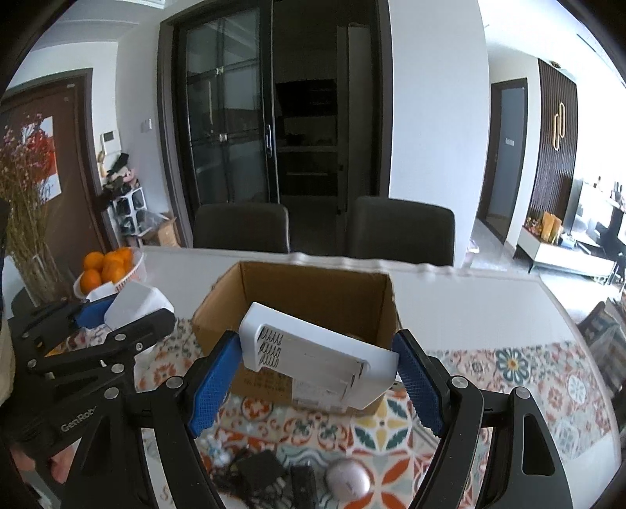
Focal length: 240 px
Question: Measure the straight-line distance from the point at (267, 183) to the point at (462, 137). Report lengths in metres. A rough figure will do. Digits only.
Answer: 1.3

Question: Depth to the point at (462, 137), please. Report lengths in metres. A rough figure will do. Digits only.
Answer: 1.0

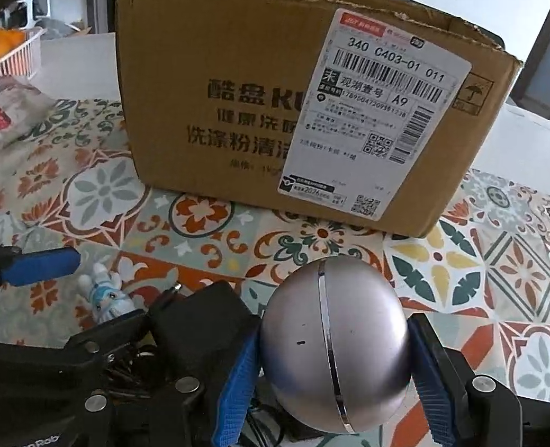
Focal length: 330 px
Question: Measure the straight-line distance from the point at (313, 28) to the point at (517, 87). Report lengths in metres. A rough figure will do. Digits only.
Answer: 3.9

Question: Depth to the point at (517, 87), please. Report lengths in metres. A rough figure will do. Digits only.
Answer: 2.6

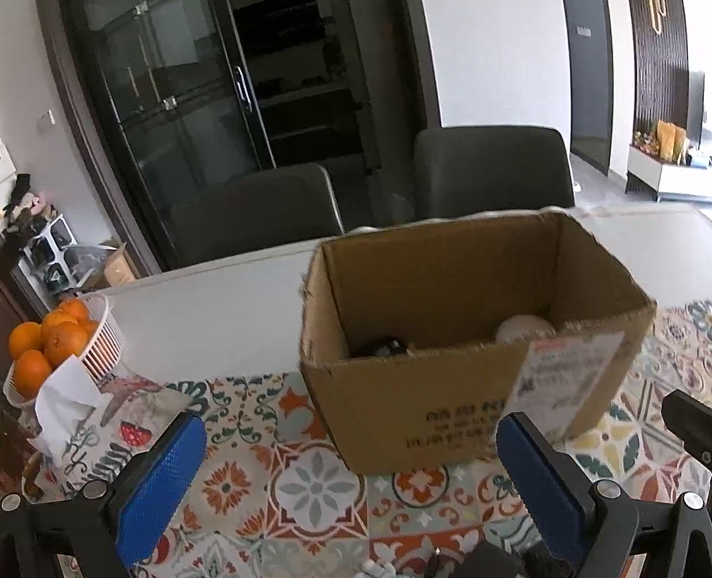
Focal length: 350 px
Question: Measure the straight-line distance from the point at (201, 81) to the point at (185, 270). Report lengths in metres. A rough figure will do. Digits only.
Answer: 1.0

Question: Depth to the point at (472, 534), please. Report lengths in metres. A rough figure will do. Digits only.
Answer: 0.2

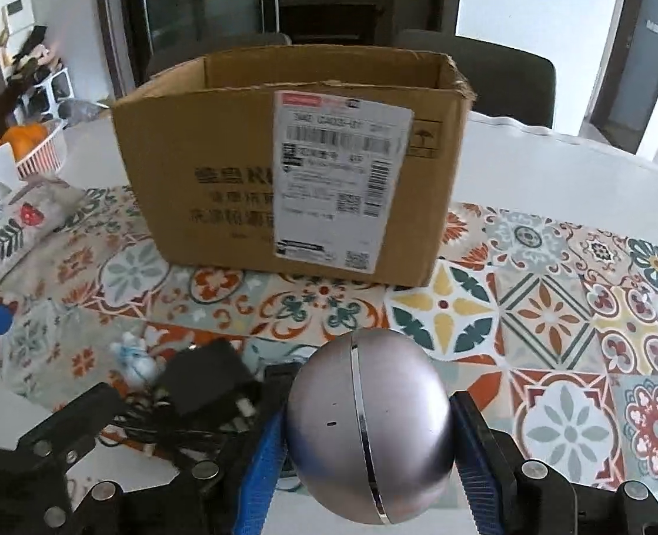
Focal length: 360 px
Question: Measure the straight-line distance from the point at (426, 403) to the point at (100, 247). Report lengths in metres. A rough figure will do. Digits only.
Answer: 0.4

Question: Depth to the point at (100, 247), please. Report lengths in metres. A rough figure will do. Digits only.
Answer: 0.3

